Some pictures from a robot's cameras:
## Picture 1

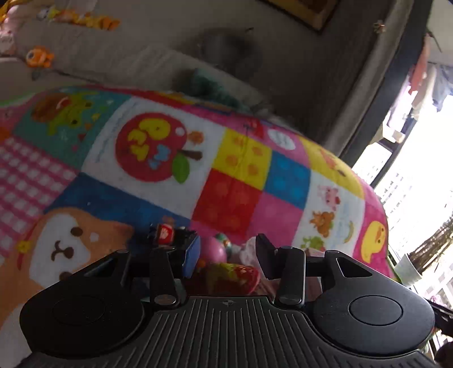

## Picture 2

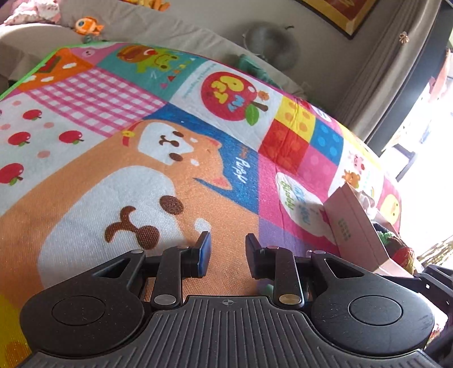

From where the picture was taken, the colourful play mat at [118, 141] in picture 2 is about 21.9 cm away.
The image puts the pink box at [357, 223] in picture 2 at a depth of 28.4 cm.
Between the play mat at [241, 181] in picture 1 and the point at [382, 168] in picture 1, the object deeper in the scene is the point at [382, 168] in picture 1.
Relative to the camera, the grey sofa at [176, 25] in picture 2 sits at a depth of 87.5 cm.
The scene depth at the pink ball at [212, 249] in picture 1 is 24.4 cm.
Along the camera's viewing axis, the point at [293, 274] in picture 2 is 7.5 cm out.
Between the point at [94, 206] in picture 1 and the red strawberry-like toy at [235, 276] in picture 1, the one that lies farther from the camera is the point at [94, 206] in picture 1.
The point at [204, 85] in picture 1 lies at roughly 81.8 cm from the camera.
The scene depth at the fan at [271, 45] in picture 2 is 99.4 cm.
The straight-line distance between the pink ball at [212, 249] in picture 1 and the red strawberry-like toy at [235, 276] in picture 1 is 5.7 cm.
